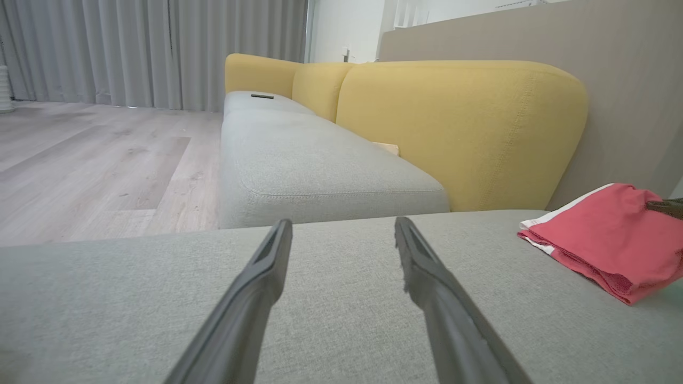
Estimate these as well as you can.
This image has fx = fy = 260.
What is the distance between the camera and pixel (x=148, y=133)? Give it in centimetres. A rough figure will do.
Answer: About 195 cm from the camera.
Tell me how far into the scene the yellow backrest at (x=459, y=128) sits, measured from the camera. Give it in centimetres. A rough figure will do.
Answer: It's 73 cm away.
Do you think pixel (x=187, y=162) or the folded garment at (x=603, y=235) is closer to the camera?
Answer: I'd say the folded garment at (x=603, y=235).
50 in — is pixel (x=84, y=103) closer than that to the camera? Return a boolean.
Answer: false
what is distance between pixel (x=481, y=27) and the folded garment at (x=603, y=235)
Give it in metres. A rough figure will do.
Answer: About 1.03 m apart.
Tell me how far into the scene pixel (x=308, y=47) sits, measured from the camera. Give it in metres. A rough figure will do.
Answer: The camera is 3.17 m from pixel (x=308, y=47).
